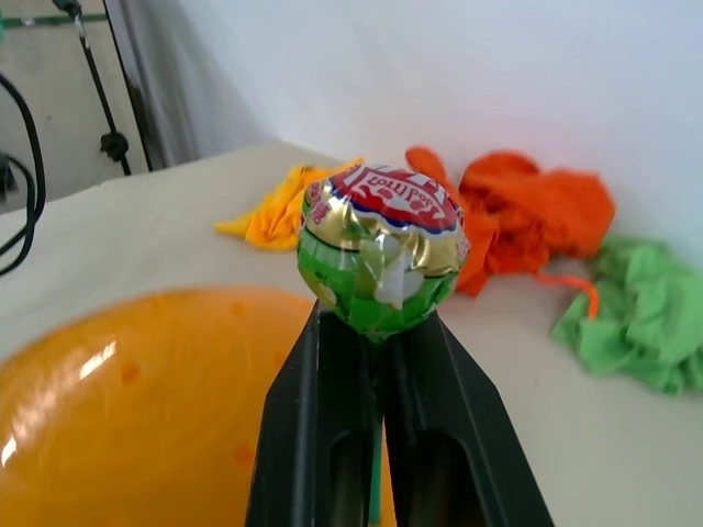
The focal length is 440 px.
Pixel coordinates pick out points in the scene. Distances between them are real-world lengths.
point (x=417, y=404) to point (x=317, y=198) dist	3.4 cm.
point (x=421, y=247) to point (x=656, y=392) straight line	41.9 cm.
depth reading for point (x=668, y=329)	37.1 cm.
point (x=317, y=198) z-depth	6.9 cm.
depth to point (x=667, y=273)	41.7 cm.
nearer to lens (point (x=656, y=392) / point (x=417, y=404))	Point (x=417, y=404).
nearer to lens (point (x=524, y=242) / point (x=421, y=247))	Point (x=421, y=247).
